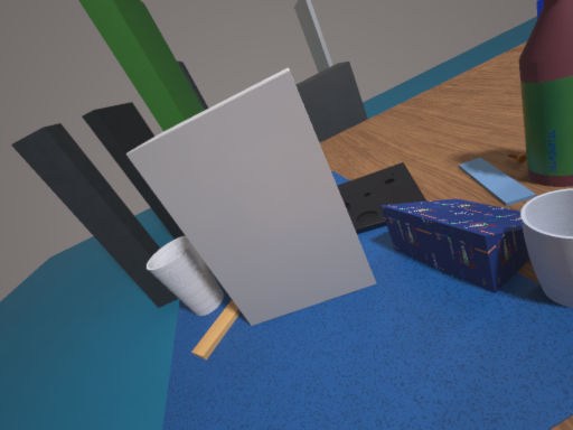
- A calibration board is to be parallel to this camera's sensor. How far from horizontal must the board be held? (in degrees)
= 65
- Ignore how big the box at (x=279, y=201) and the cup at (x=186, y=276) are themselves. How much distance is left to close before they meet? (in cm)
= 5
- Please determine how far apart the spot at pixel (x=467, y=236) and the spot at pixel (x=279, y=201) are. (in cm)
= 17
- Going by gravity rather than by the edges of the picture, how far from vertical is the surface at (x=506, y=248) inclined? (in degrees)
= 0
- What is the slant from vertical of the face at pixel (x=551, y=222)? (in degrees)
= 5
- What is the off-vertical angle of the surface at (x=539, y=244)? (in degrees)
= 3
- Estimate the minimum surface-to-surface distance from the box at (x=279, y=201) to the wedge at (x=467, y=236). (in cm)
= 4
